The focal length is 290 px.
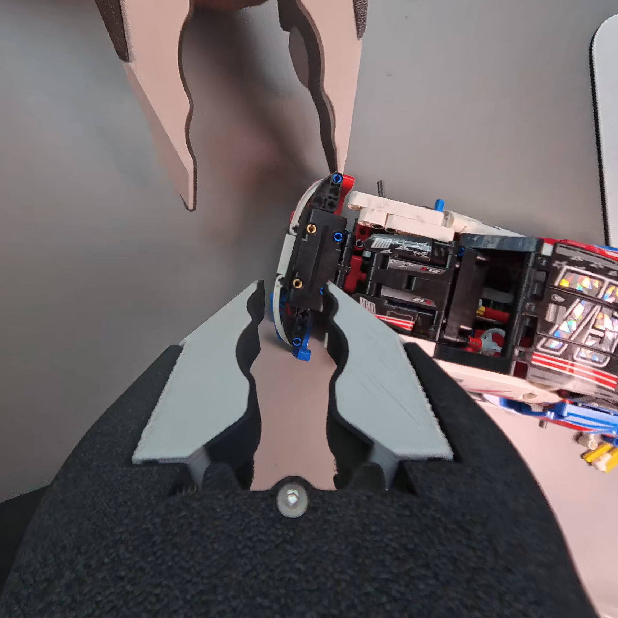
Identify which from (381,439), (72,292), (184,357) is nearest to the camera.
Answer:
(381,439)

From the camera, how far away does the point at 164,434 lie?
0.07 metres

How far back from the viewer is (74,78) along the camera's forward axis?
0.572 ft

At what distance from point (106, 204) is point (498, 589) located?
0.761ft

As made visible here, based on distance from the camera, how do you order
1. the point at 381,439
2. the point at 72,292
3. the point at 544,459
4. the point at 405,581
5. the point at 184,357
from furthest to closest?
the point at 544,459, the point at 72,292, the point at 184,357, the point at 381,439, the point at 405,581

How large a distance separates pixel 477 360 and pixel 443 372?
0.09 meters

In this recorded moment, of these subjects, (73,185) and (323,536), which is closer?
(323,536)

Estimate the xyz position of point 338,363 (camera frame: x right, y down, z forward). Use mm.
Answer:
(11, 20, 106)

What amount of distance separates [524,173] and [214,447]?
0.28m

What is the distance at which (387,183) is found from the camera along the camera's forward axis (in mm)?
212

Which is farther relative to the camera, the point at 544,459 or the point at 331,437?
the point at 544,459

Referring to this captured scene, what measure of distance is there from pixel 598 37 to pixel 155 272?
37.7 cm

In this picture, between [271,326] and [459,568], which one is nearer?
[459,568]

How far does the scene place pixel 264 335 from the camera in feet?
0.64

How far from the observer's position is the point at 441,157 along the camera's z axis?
21.9 centimetres

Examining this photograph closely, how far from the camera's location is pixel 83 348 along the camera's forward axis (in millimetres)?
175

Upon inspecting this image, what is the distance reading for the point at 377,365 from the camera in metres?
0.09

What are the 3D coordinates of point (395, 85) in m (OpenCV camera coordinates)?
(0.061, -0.159, 0.213)

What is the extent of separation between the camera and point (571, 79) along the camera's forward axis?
0.782 ft

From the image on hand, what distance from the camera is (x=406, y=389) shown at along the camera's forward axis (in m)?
0.08

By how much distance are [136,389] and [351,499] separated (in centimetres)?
6.0

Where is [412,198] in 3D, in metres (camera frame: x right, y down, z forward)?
(0.075, -0.080, 0.215)

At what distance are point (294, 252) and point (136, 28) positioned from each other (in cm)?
11.0
